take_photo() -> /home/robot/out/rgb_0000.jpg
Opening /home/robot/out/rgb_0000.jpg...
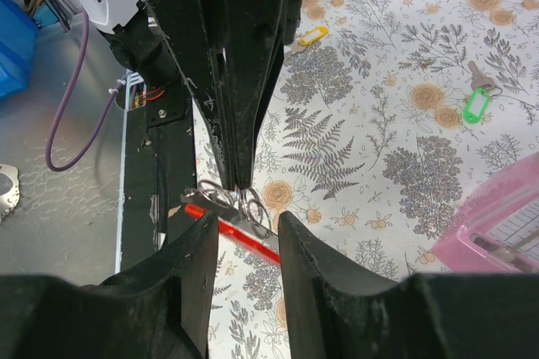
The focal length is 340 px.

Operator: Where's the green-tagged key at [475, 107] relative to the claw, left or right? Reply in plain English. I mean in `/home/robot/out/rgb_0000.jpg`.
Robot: Right, judging by the image.
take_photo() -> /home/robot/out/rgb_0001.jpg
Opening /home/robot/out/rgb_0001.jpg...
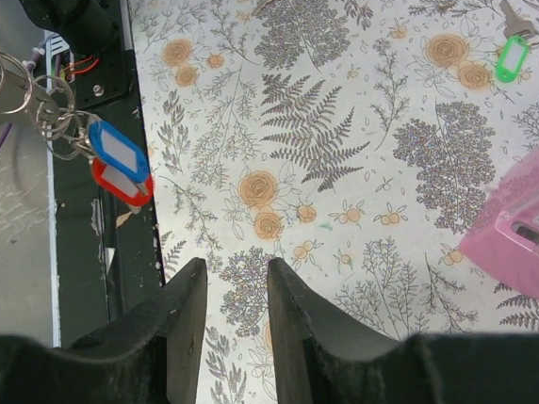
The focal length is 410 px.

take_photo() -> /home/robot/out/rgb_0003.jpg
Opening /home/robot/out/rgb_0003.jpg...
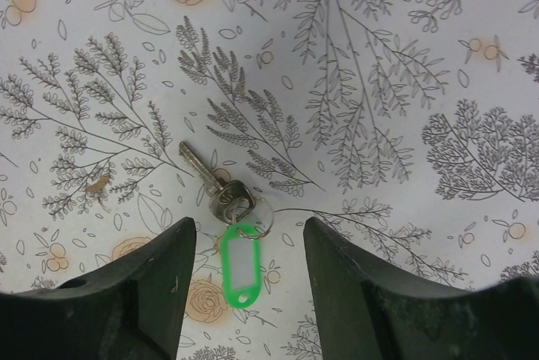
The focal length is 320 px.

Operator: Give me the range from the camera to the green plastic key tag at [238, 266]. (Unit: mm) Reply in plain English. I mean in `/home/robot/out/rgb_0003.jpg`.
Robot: It's 176 millimetres away.
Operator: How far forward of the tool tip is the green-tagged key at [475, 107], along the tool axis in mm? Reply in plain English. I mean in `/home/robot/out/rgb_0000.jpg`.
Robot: Approx. 254 millimetres.
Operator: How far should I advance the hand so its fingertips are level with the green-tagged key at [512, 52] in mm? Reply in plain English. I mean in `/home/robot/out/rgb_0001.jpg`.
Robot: Roughly 292 millimetres.
